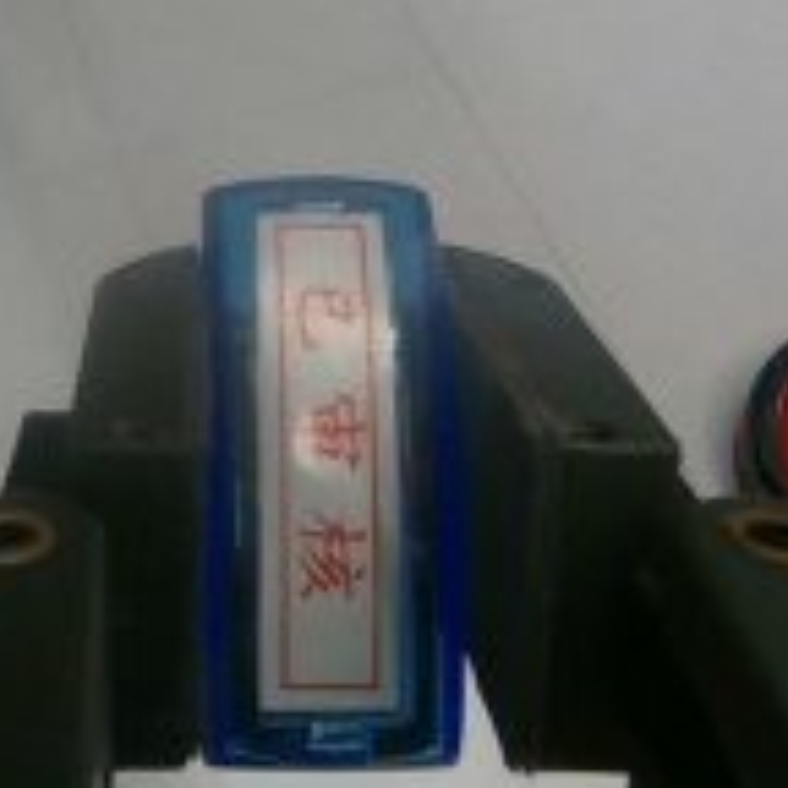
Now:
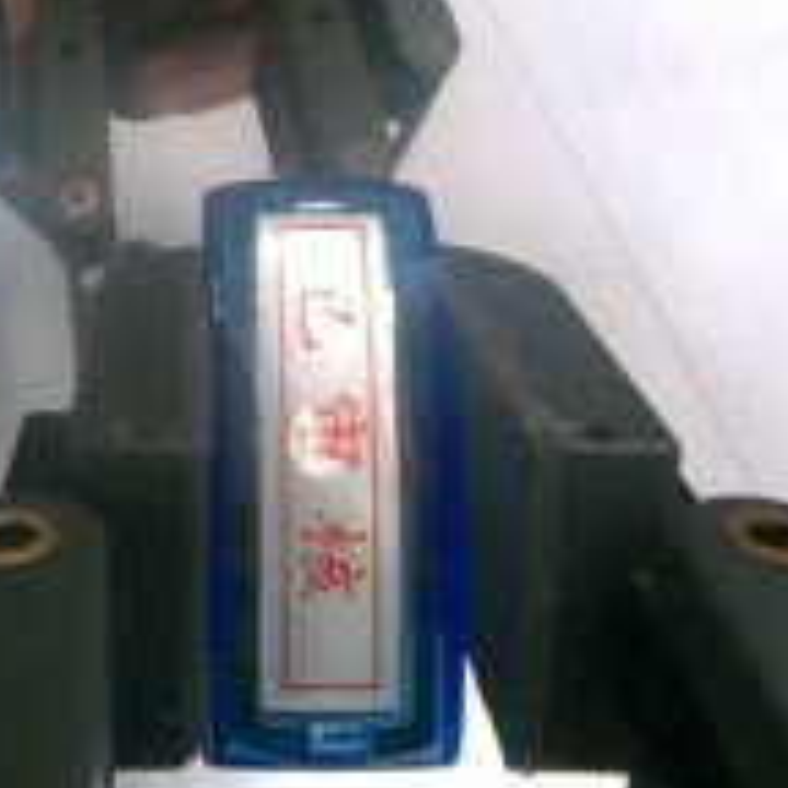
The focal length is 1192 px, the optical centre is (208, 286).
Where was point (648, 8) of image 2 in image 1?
out of view
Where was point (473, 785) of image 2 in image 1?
hidden
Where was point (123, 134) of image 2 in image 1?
out of view
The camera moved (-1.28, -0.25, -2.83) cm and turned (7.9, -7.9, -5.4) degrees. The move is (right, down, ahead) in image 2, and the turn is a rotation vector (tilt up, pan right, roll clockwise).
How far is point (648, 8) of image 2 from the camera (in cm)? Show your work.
In image 1: out of view, so can't triangulate
Depth ≈ 42.7 cm
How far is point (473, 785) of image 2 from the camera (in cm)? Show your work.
In image 1: hidden, so can't triangulate
Depth ≈ 25.2 cm
